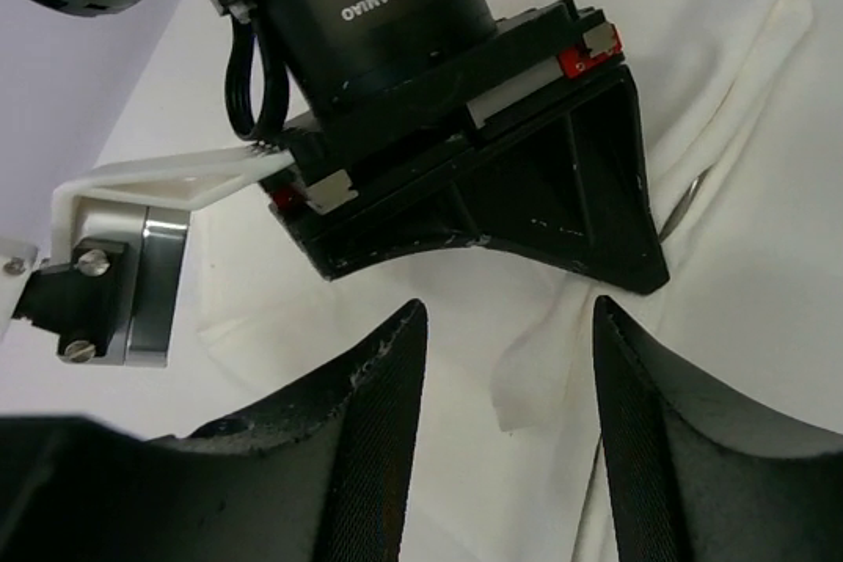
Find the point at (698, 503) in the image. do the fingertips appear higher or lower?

higher

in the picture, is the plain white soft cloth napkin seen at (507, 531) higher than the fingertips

no

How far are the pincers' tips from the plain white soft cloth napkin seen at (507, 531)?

11.9 cm

